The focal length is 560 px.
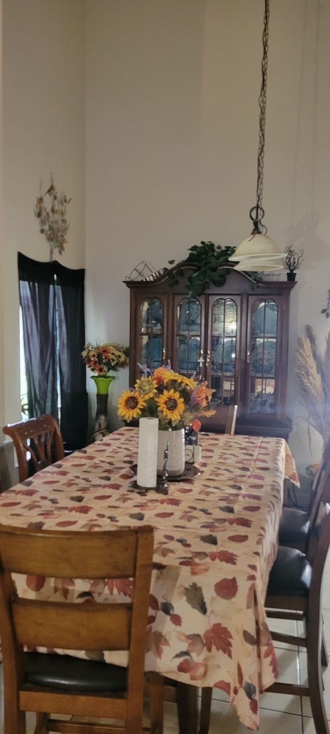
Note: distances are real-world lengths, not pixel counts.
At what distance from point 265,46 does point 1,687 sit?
3.33m

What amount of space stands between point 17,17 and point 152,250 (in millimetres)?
1846

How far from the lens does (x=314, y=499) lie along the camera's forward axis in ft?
7.84

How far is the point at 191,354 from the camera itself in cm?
420

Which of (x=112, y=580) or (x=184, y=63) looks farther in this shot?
(x=184, y=63)

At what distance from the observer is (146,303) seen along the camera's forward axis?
4.25m

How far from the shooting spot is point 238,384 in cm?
409

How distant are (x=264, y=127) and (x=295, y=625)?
3435 millimetres

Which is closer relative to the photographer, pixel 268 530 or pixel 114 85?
pixel 268 530

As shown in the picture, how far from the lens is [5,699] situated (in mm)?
1317

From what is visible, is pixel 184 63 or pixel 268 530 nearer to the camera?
pixel 268 530

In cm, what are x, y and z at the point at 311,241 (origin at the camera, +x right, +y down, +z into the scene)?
(111, -95, 429)

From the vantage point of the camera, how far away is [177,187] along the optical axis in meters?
4.55

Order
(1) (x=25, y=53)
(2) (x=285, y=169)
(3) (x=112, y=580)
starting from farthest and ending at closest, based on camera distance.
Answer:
1. (2) (x=285, y=169)
2. (1) (x=25, y=53)
3. (3) (x=112, y=580)

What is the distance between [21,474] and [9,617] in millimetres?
1135

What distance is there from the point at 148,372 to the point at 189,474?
1.39 ft

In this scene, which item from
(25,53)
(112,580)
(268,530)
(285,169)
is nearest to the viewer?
(112,580)

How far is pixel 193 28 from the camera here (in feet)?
14.6

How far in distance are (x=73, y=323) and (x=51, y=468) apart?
7.99ft

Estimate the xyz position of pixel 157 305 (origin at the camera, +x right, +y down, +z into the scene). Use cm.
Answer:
(-6, -46, 423)

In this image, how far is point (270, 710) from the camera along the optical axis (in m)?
2.03

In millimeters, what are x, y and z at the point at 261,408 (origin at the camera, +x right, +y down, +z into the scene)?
(700, 303, 4082)

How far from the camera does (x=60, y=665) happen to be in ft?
4.50
